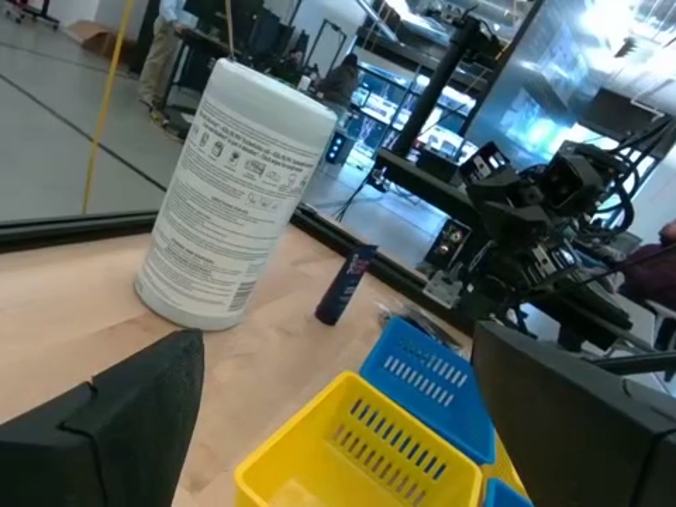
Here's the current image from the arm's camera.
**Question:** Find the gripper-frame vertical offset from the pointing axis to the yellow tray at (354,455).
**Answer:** 0.195 meters down

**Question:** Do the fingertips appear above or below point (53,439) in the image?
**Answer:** above

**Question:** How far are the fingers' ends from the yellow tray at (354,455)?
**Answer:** 0.260 meters

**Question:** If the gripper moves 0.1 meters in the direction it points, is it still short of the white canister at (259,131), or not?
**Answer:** yes

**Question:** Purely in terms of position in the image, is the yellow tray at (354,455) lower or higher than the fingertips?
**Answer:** lower

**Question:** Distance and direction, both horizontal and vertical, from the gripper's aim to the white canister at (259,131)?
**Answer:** 0.036 meters left, 0.029 meters up

